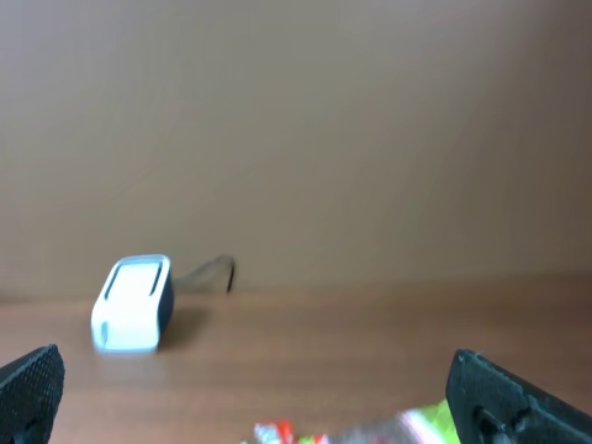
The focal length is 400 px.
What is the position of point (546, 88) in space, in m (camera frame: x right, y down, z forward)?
(0.330, -0.178, 0.562)

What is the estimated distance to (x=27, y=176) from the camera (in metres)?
0.601

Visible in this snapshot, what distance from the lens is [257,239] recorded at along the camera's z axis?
2.075 ft

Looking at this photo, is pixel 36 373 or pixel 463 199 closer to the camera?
pixel 36 373

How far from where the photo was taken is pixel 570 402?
393 mm

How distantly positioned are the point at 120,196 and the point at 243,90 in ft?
0.842

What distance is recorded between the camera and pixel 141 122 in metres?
0.573

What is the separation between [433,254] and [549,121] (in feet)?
0.779

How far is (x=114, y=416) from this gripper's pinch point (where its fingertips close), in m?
0.388

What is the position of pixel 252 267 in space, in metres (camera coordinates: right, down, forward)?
(-0.073, 0.073, 0.648)

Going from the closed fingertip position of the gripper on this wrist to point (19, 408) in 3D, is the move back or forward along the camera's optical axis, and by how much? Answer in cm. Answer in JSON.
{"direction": "back", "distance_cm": 2.2}

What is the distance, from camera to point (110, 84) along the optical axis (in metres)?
0.555

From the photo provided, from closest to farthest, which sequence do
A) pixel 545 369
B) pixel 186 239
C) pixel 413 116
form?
1. pixel 545 369
2. pixel 413 116
3. pixel 186 239

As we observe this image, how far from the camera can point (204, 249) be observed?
2.096ft

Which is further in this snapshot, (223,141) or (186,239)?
(186,239)

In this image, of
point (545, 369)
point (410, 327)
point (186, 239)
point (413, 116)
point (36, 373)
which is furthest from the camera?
point (186, 239)

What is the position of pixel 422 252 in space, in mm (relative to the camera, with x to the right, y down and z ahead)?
(192, 46, 638)

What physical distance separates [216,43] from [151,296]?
1.161 feet

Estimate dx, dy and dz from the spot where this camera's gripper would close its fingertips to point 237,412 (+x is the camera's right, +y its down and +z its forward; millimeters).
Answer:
(-49, 156, 301)

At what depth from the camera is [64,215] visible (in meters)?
0.622

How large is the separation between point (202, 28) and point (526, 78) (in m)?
0.436

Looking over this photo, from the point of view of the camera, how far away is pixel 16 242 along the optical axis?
638 mm

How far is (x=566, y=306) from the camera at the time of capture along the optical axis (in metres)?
0.555

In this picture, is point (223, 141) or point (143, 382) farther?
point (223, 141)

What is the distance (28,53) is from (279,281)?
511mm

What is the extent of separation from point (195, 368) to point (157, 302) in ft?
0.320

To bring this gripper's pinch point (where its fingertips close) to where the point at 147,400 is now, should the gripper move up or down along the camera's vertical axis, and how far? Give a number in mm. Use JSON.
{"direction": "down", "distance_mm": 158}
